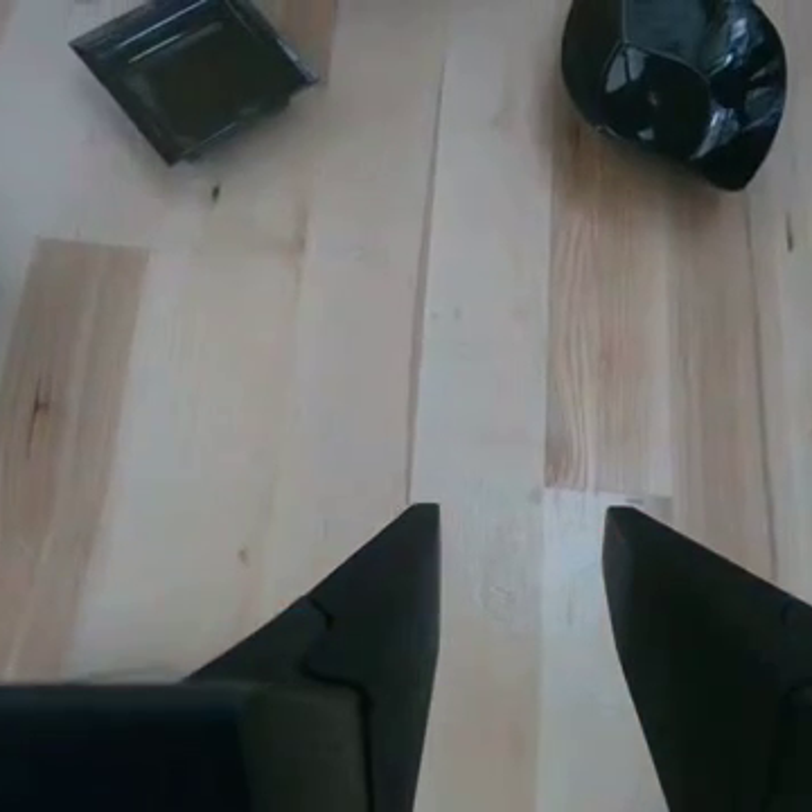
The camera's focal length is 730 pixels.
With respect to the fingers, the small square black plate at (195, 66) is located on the left.
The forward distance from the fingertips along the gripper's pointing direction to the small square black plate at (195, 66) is 20 centimetres.
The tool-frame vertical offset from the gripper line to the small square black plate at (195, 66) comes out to 8 centimetres up.
